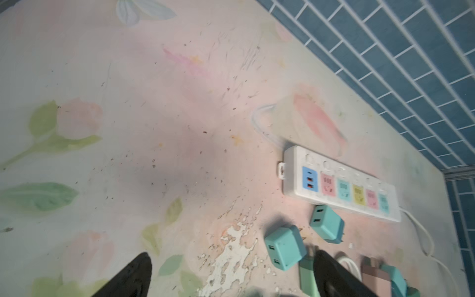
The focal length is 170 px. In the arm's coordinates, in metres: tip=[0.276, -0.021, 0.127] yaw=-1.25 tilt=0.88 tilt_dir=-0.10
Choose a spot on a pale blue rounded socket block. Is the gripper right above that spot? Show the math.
Pale blue rounded socket block: pixel (284, 242)
Spot straight below the gripper: (183, 239)
Error right in the picture: about 0.128 m
Error up in the picture: about -0.008 m
Picture right, in the arm's axes = (cos(yaw), sin(yaw)) = (cos(-1.25), sin(-1.25)) = (0.315, -0.949)
Picture up, in the arm's axes = (-sin(yaw), cos(yaw)) = (0.949, 0.315)
Move = error right * picture right + error up * picture up = 0.128 * (0.315, -0.949) + (-0.008) * (0.949, 0.315) = (0.033, -0.124) m
New position = tip + move = (0.276, -0.021) + (0.033, -0.124) = (0.309, -0.145) m
Distance to move = sqrt(0.033^2 + (-0.124)^2) = 0.128 m
Lined up (within 0.02 m)? 0.128 >= 0.02, so no
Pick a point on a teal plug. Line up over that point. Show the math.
Teal plug: pixel (327, 223)
Spot straight below the gripper: (183, 239)
Error right in the picture: about 0.218 m
Error up in the picture: about 0.014 m
Picture right, in the arm's axes = (cos(yaw), sin(yaw)) = (cos(-1.25), sin(-1.25)) = (0.315, -0.949)
Picture up, in the arm's axes = (-sin(yaw), cos(yaw)) = (0.949, 0.315)
Move = error right * picture right + error up * picture up = 0.218 * (0.315, -0.949) + 0.014 * (0.949, 0.315) = (0.082, -0.202) m
New position = tip + move = (0.276, -0.021) + (0.082, -0.202) = (0.358, -0.223) m
Distance to move = sqrt(0.082^2 + (-0.202)^2) = 0.218 m
Lined up before moving (within 0.02 m)? 0.218 >= 0.02, so no
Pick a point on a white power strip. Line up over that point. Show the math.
White power strip: pixel (320, 181)
Spot straight below the gripper: (183, 239)
Error right in the picture: about 0.213 m
Error up in the picture: about 0.077 m
Picture right, in the arm's axes = (cos(yaw), sin(yaw)) = (cos(-1.25), sin(-1.25)) = (0.315, -0.949)
Picture up, in the arm's axes = (-sin(yaw), cos(yaw)) = (0.949, 0.315)
Move = error right * picture right + error up * picture up = 0.213 * (0.315, -0.949) + 0.077 * (0.949, 0.315) = (0.140, -0.178) m
New position = tip + move = (0.276, -0.021) + (0.140, -0.178) = (0.416, -0.199) m
Distance to move = sqrt(0.140^2 + (-0.178)^2) = 0.226 m
Lined up before moving (within 0.02 m)? 0.226 >= 0.02, so no
